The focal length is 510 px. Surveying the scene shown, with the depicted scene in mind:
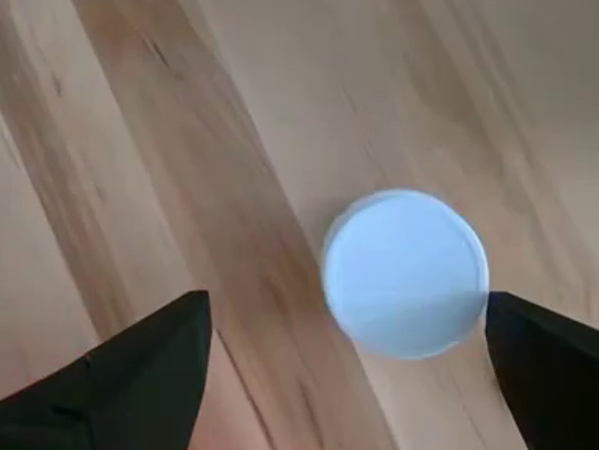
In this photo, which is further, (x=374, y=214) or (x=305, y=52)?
(x=305, y=52)

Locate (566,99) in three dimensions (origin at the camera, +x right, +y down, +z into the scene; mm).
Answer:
(90, -42, 170)

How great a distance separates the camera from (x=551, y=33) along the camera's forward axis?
0.559 feet

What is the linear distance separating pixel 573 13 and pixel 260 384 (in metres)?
0.169

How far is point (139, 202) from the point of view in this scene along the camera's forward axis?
0.192 metres

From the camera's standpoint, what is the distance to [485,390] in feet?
0.578

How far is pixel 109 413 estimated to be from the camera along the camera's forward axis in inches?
2.48

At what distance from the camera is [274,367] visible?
0.186 metres

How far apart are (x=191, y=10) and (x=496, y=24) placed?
0.356 feet

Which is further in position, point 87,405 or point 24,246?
point 24,246

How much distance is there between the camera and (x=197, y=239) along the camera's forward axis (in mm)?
189

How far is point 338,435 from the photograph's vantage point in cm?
18.4

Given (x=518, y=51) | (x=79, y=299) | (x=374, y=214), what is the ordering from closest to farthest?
(x=374, y=214)
(x=518, y=51)
(x=79, y=299)

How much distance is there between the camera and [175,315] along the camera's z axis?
0.302 feet

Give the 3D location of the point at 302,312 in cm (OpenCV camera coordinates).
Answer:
(0.1, 3.1, 18.4)

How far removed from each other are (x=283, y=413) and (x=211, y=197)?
8.3 centimetres

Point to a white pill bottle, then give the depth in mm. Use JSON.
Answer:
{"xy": [404, 274], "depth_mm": 108}

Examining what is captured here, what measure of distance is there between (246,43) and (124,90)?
49 mm
